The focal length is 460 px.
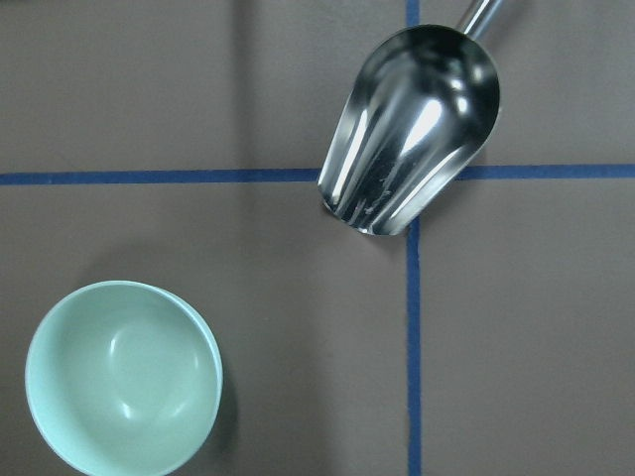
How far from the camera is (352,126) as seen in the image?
1.070 ft

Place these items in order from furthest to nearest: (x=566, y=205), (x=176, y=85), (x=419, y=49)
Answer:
(x=176, y=85) > (x=566, y=205) > (x=419, y=49)

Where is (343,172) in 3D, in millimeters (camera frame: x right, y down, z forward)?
(18, -47, 336)

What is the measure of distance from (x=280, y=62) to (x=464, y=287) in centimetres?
22.3

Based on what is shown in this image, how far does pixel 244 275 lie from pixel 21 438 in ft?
0.77

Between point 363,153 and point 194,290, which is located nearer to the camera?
point 363,153

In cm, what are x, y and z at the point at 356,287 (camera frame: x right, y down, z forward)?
(2.9, 3.9, 35.2)

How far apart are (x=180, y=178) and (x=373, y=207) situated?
0.506 feet

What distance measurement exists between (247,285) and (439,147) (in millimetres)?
177

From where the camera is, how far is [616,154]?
335mm

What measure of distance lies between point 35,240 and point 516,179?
0.38 meters

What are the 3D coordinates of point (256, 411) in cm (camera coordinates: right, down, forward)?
(-4.9, 13.7, 36.0)

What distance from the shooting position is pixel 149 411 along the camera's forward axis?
361 mm

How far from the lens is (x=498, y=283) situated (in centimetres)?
34.3

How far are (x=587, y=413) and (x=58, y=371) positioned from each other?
394 mm

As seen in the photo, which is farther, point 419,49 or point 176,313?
point 176,313

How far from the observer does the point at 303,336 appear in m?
0.36

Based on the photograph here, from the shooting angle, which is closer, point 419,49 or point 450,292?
point 419,49

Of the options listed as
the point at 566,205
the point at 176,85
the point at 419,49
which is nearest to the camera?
the point at 419,49

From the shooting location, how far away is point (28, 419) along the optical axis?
0.38m

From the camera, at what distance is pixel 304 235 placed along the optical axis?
35.6 cm

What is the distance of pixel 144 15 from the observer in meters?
0.36

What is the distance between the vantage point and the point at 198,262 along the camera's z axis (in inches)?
14.30
